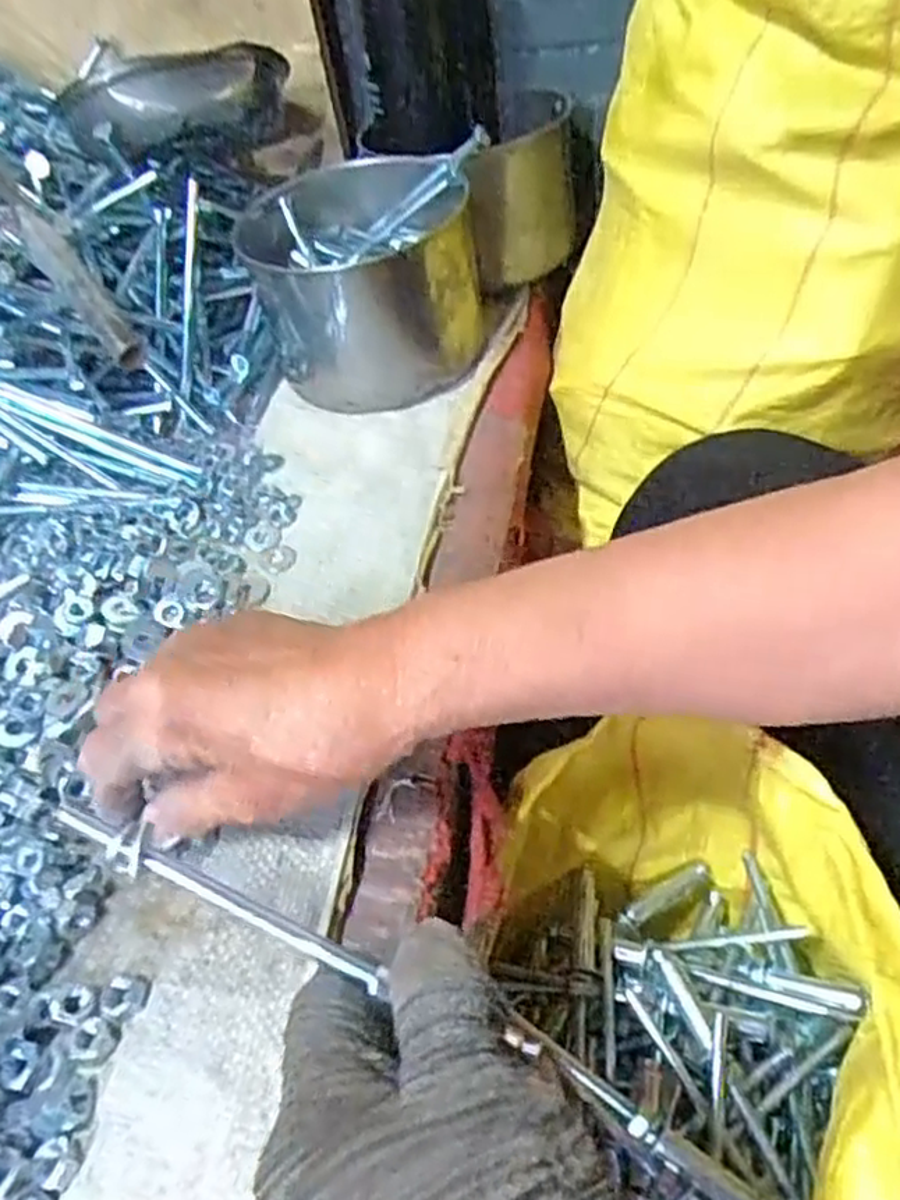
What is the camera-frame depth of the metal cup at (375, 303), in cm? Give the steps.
Edge pixels: (364, 158), (364, 413)
Physical size parallel to the image plane ≈ 15.1 cm
Size in the image = 413 - 158 = 255 px
Focal length ≈ 910 px
Distance = focal length * physical size / size in the image = 910 * 15.1 / 255 = 53.9 cm
